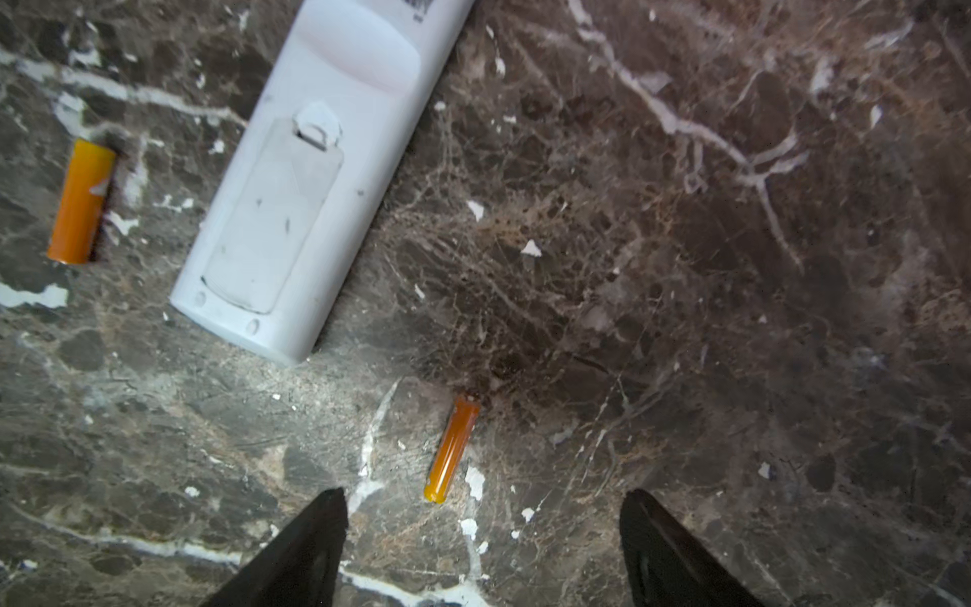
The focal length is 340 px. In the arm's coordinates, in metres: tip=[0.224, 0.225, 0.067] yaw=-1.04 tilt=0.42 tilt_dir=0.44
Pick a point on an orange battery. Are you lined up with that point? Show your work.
Orange battery: at (467, 403)
Going straight down, the gripper lands at: (472, 438)
Offset right in the picture ≈ -0.003 m
Offset up in the picture ≈ 0.013 m
Picture right, in the arm's axes = (cos(yaw), sin(yaw)) = (cos(-1.04), sin(-1.04)) = (0.506, -0.862)
Picture up, in the arm's axes = (-sin(yaw), cos(yaw)) = (0.862, 0.506)
Move = offset right · picture right + offset up · picture up = -0.003 · (0.506, -0.862) + 0.013 · (0.862, 0.506) = (0.010, 0.009) m
New position = tip + move = (0.224, 0.225) + (0.010, 0.009) = (0.234, 0.234) m
Distance to move = √(0.010² + 0.009²) = 0.013 m
Lined up (within 0.02 m)? 0.013 < 0.02, so yes
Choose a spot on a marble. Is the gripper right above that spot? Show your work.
Marble: at (716, 346)
Going straight down, the gripper lands at: (472, 438)
Offset right in the picture ≈ 0.111 m
Offset up in the picture ≈ 0.033 m
Picture right, in the arm's axes = (cos(yaw), sin(yaw)) = (cos(-1.04), sin(-1.04)) = (0.506, -0.862)
Picture up, in the arm's axes = (-sin(yaw), cos(yaw)) = (0.862, 0.506)
Move = offset right · picture right + offset up · picture up = 0.111 · (0.506, -0.862) + 0.033 · (0.862, 0.506) = (0.085, -0.079) m
New position = tip + move = (0.224, 0.225) + (0.085, -0.079) = (0.309, 0.146) m
Distance to move = √(0.085² + (-0.079)²) = 0.116 m
Lined up (within 0.02 m)? 0.116 ≥ 0.02, so no
